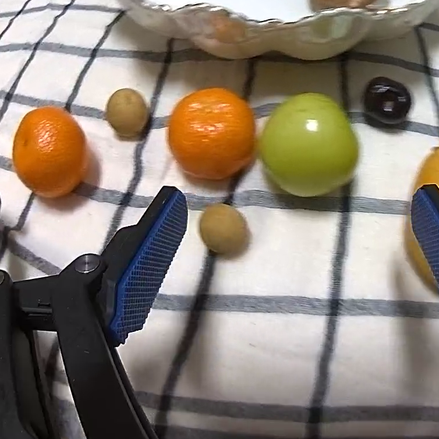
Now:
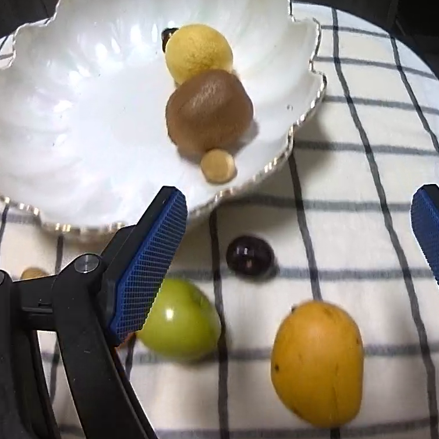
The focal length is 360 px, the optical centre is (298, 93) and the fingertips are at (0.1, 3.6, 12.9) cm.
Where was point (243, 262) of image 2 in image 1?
[381, 103]
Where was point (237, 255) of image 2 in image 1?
[377, 92]
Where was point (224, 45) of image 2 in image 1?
out of view
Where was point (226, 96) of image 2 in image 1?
out of view
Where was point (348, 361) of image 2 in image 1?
out of view
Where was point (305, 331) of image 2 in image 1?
out of view
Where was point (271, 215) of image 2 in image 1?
[402, 73]
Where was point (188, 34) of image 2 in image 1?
out of view
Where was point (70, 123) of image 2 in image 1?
out of view
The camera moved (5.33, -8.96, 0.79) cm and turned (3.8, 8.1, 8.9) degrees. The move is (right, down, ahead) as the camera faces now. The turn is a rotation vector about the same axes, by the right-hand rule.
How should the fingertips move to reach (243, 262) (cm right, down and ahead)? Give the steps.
Match in image 1: (381, 103)
Lens distortion: too large to triangulate
Depth by eye ≈ 19.4 cm
Right of the camera ≈ -3.3 cm
Down from the camera ≈ 10.0 cm
Offset = (right, down, depth) − fingertips = (-3.3, 10.0, 19.4) − (0.1, 3.6, 12.9) = (-3.4, 6.4, 6.5) cm
Between the fingers? no
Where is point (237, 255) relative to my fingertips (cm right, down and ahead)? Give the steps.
Match in image 1: (377, 92)
Lens distortion: too large to triangulate
Depth by eye ≈ 19.6 cm
Right of the camera ≈ -3.6 cm
Down from the camera ≈ 9.6 cm
Offset = (right, down, depth) − fingertips = (-3.6, 9.6, 19.6) − (0.1, 3.6, 12.9) = (-3.7, 6.0, 6.7) cm
Between the fingers? no
